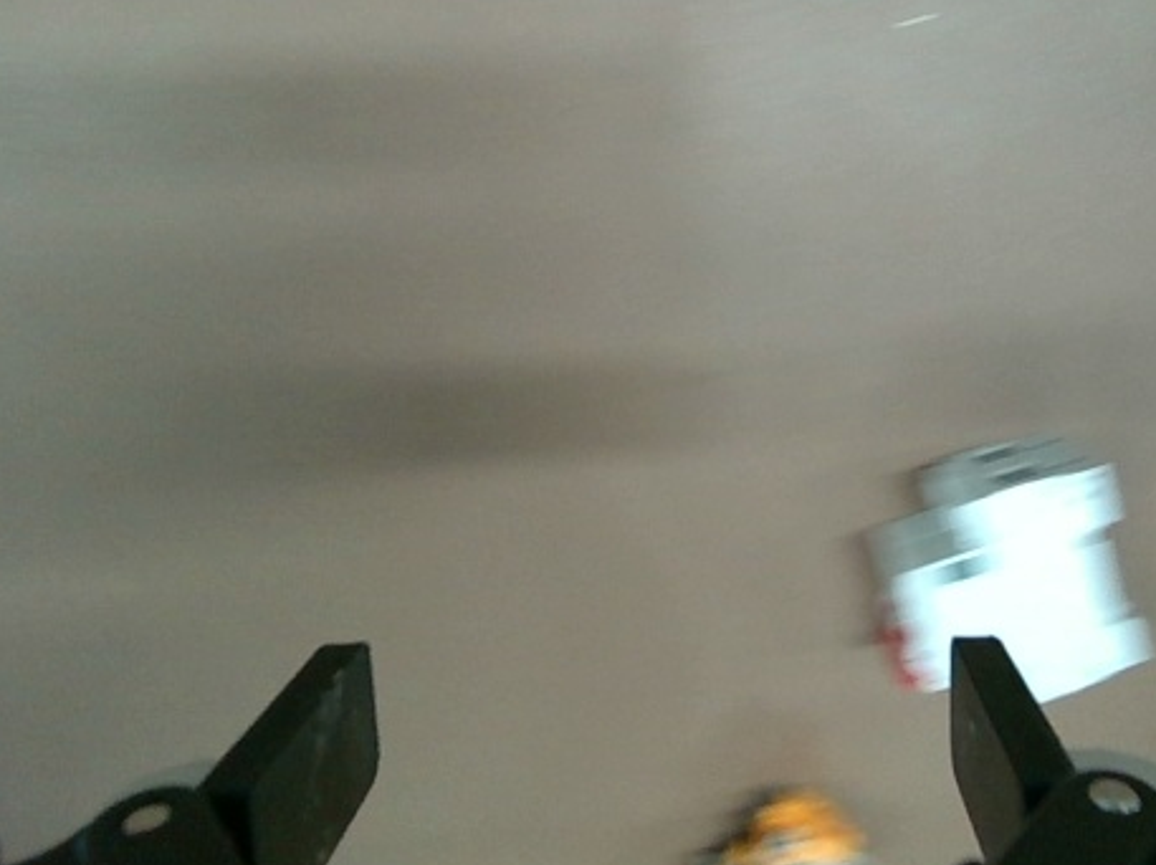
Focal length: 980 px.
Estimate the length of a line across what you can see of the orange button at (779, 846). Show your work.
True size ≈ 5.8 cm
Opposite edges: (707, 846), (863, 846)
Apparent size = 863 - 707 = 156 px
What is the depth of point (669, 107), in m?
0.299
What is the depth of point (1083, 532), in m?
0.306
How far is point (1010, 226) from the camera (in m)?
0.319
